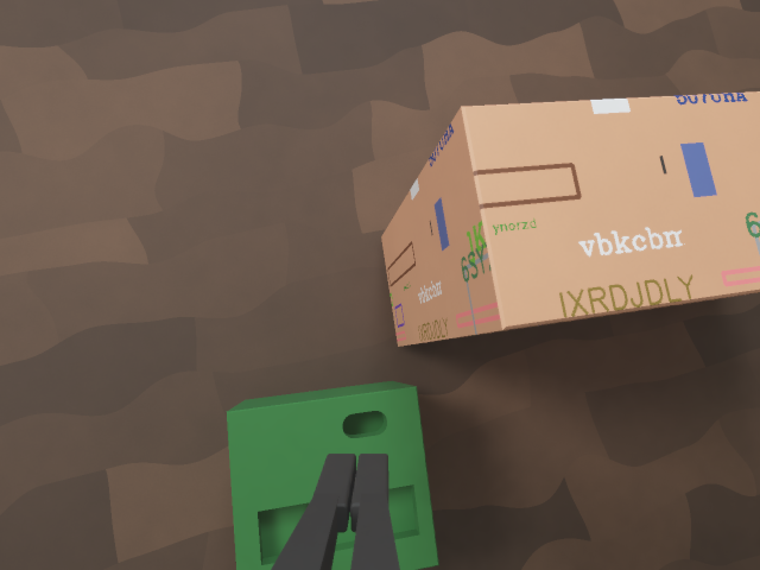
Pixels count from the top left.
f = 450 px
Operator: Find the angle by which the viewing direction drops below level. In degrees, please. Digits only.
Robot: 77
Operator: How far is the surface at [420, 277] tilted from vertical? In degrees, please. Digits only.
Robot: 0
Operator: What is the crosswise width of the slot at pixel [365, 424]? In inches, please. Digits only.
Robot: 0.4
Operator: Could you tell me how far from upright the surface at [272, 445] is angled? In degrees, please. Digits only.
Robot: 90
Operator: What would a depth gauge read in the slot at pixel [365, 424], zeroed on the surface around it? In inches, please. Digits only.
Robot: 0.4
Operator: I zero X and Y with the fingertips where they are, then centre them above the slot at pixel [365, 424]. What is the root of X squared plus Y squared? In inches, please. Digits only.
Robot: 0.4
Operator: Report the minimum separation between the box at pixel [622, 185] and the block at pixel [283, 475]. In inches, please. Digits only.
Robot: 0.7
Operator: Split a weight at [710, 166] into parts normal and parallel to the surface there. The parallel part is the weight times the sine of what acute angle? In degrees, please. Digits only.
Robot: 0
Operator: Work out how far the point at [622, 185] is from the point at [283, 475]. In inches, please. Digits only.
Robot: 6.1
